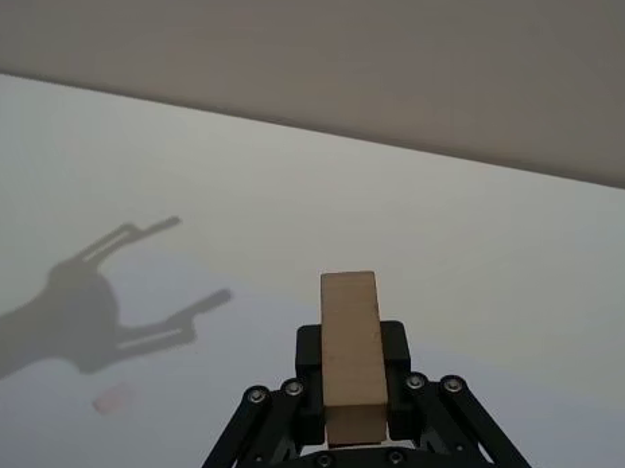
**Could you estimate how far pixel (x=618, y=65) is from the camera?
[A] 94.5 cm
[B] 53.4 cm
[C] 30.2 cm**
C

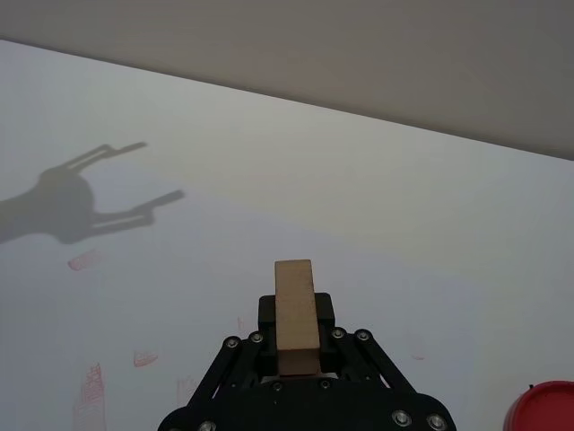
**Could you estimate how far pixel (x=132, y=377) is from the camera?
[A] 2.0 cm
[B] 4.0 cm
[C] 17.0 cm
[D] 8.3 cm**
C

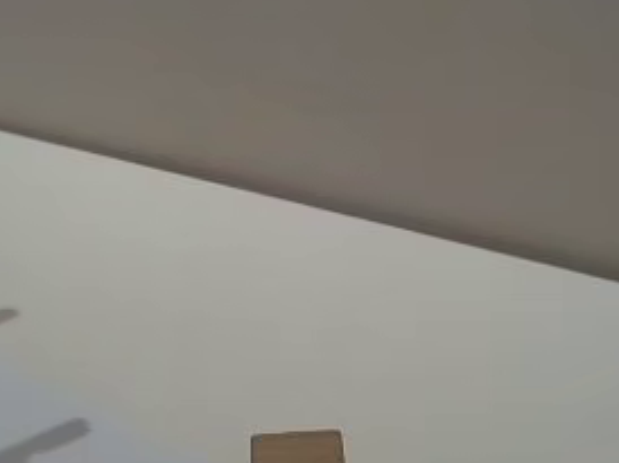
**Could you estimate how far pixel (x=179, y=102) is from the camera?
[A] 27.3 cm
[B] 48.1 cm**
B

